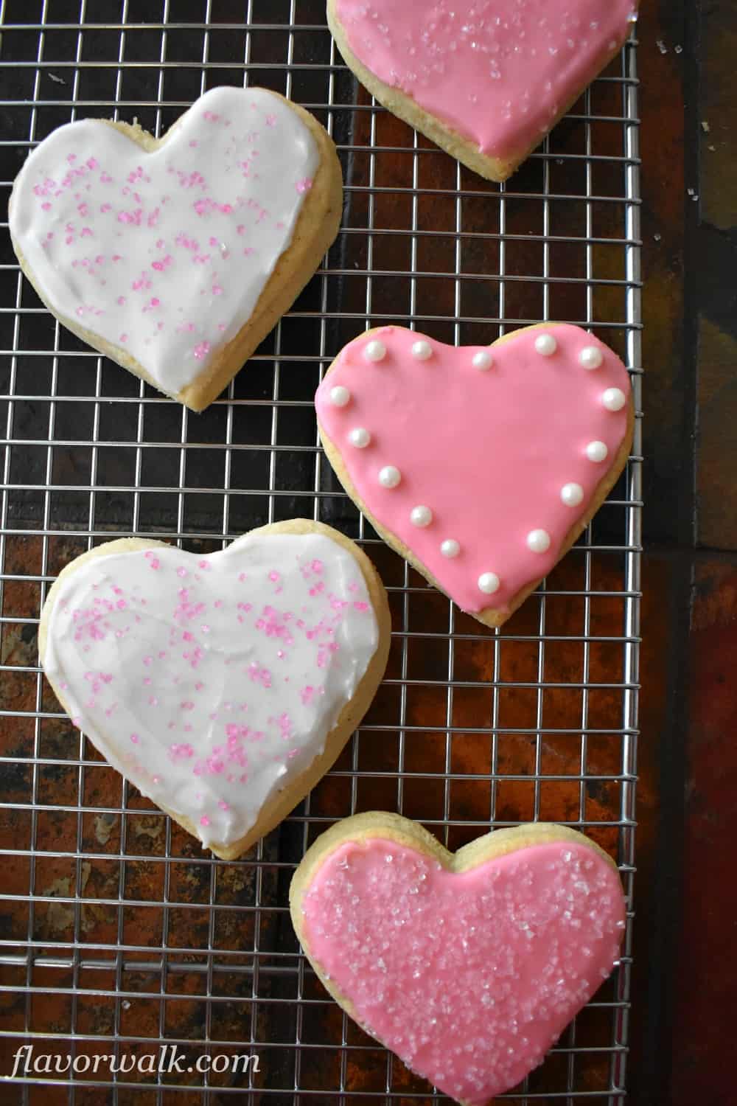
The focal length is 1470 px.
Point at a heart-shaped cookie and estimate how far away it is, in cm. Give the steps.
Pixel: (218, 668)
Opposite edges: (52, 681), (387, 652)
Size in pixels = √((387 - 52)² + (681 - 652)²) = 336 px
Real size ≈ 7.1 cm
Distance = focal length · real size / size in pixels = 1470 · 7.1 / 336 = 31.1 cm
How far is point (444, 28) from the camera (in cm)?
31.8
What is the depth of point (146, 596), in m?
0.310
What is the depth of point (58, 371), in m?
0.344
